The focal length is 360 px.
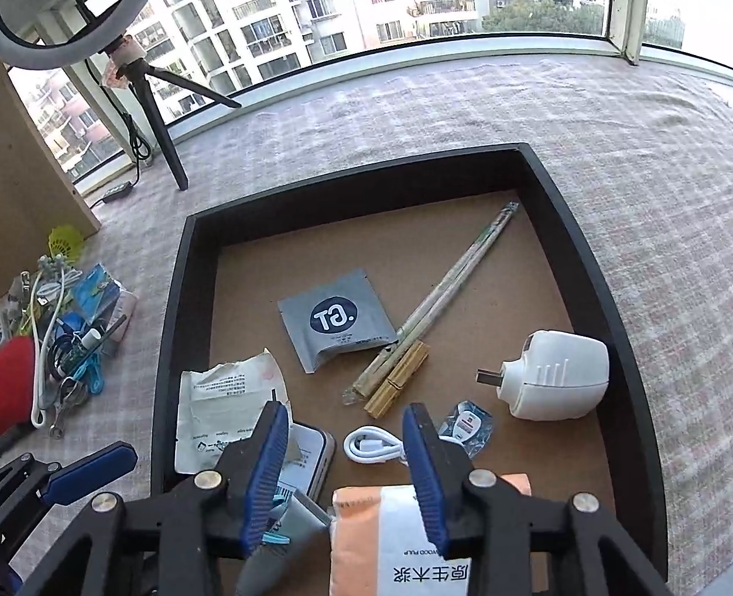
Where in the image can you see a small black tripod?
(157, 126)

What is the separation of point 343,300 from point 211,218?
14.9 cm

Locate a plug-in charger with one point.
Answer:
[560, 382]

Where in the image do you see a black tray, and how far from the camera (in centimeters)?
(602, 293), 19.7 centimeters

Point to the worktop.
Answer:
[665,209]

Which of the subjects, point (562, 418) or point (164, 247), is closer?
point (562, 418)

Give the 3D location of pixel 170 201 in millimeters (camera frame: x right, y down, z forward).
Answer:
(-251, -128, 406)

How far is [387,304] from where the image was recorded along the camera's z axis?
274mm

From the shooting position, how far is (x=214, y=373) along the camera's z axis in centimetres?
22.6

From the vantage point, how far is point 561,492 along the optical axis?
0.603ft

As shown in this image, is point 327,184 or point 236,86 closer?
point 327,184

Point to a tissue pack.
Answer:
[402, 560]

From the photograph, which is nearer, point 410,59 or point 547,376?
point 547,376

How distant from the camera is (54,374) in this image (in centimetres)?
28.1

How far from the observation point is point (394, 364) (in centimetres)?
24.4

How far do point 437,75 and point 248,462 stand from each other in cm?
52.5

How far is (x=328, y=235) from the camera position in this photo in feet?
1.044

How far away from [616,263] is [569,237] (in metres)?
0.080

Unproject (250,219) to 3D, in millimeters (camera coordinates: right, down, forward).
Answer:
(-105, -73, 314)

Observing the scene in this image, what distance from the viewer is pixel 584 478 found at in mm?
184

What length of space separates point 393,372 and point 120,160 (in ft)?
1.916

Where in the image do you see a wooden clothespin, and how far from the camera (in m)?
[399,379], 0.234 m

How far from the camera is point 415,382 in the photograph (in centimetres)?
24.1
